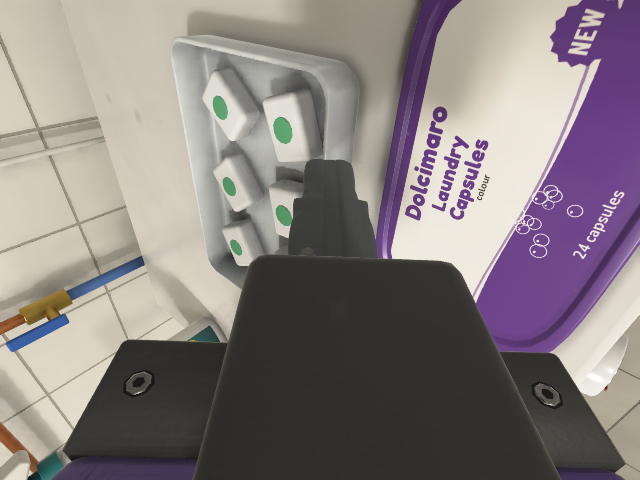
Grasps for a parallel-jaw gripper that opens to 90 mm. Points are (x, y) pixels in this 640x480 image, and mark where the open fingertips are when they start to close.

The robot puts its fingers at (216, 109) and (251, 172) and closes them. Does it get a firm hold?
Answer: No

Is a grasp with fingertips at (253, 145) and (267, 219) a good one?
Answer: No

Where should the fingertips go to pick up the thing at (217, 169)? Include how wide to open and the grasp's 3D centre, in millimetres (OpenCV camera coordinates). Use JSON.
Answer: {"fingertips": [[228, 151], [261, 210]], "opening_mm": 54, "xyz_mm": [-60, -47, 282]}

